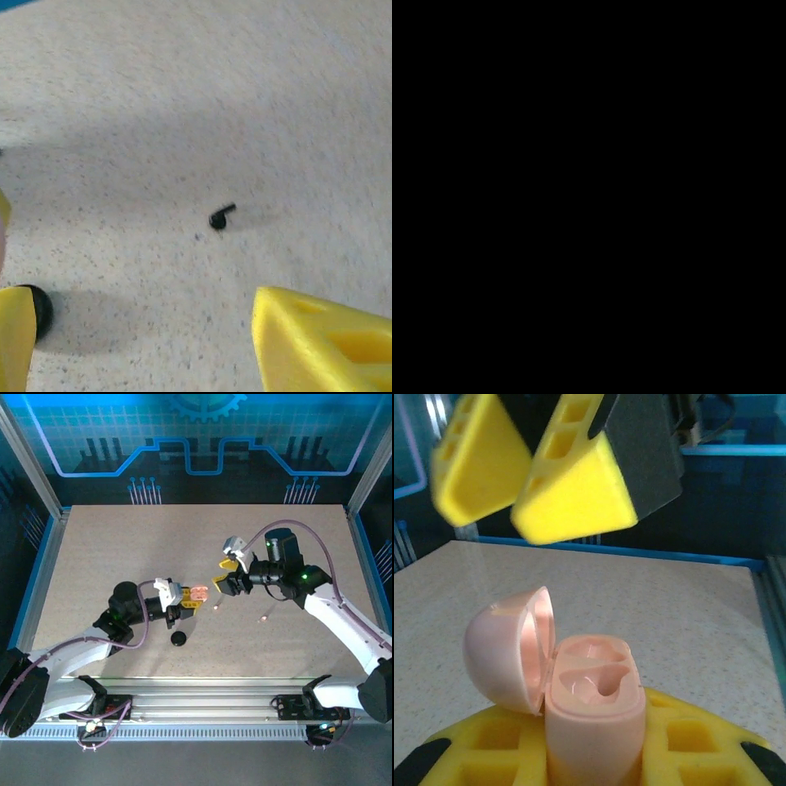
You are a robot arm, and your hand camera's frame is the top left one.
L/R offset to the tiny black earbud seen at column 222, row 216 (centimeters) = right by 7.5
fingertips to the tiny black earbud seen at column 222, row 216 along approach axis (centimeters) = 24.4
